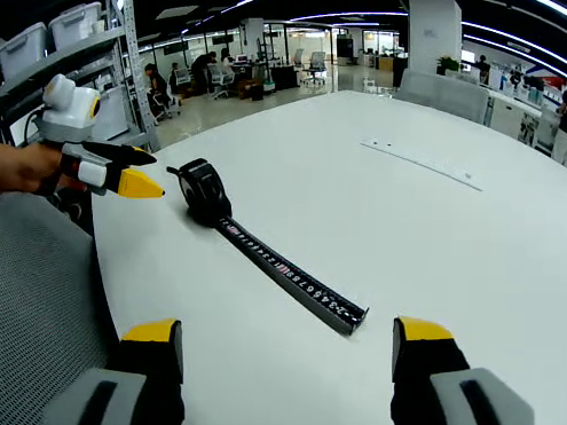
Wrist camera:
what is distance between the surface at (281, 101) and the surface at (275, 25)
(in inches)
It's about 122.3 inches.

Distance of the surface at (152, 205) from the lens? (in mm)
Maybe 405 millimeters.

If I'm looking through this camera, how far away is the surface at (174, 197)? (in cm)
It's 41.7 centimeters away.

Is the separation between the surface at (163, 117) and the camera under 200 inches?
yep

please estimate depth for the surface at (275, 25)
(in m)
The surface at (275, 25) sits about 4.922 meters away.

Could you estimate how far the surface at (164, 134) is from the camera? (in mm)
I'd estimate 3221 millimeters.

